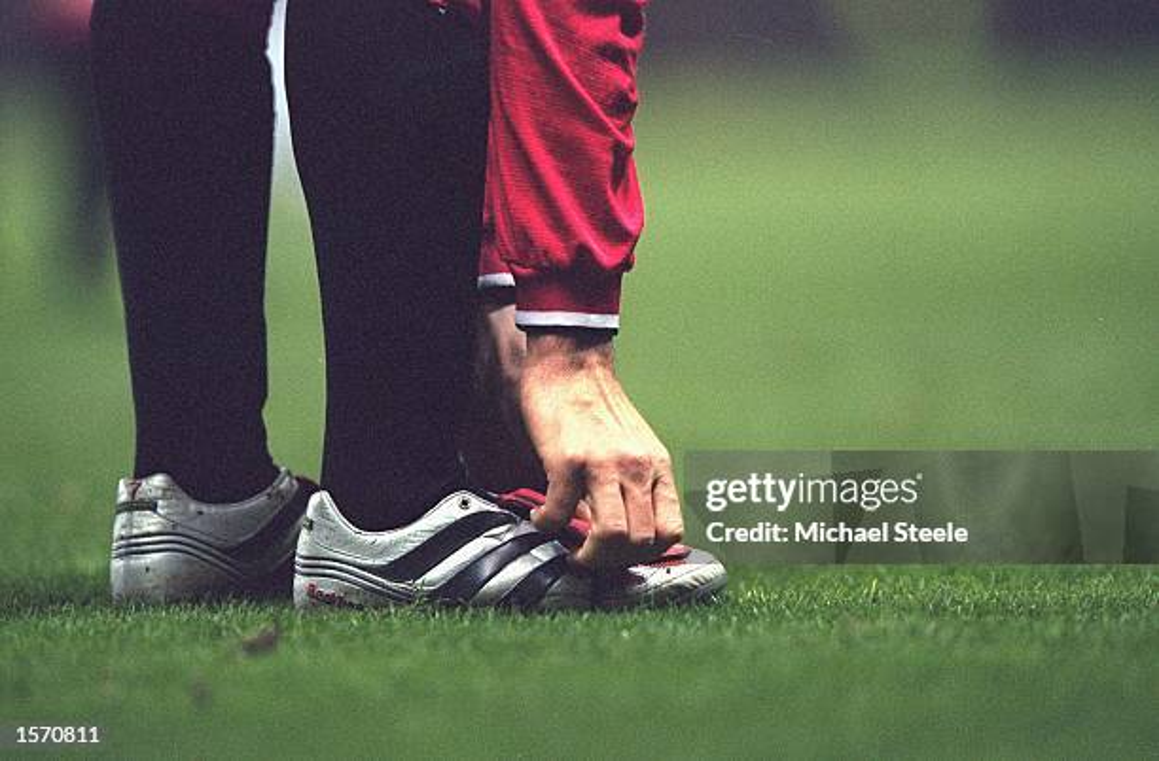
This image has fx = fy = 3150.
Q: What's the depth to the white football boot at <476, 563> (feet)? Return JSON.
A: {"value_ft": 7.0}
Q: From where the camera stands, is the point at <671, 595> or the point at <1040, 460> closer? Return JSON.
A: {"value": "point at <671, 595>"}
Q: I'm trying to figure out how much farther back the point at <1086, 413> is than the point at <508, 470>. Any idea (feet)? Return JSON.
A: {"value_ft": 2.3}
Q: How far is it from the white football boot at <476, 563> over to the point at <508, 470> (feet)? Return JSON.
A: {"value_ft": 0.7}
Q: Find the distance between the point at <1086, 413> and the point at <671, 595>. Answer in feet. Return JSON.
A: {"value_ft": 3.1}
